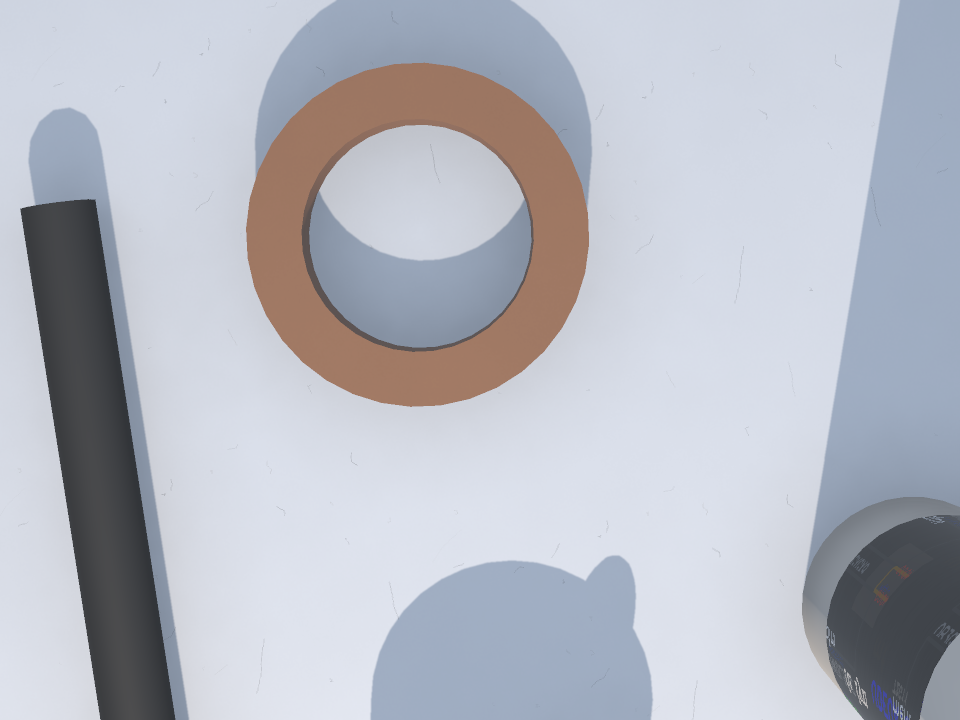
Distance between the surface at (822,527) and the surface at (834,703) please
No need to be exact.
Answer: approximately 6 centimetres
please estimate depth for the surface at (604,313)
No need to be exact.
Answer: approximately 56 centimetres
Tell me the distance from the camera to the surface at (97,289). No need to be exact.
Answer: approximately 54 centimetres
How far back from the lens is the surface at (822,527)? No need to be exact.
Answer: approximately 56 centimetres
Tell me the distance from the viewpoint to the surface at (212,73). No need to be exact.
Answer: approximately 55 centimetres
What's the camera depth reading for the surface at (834,703)? No need to be exact.
Answer: approximately 57 centimetres
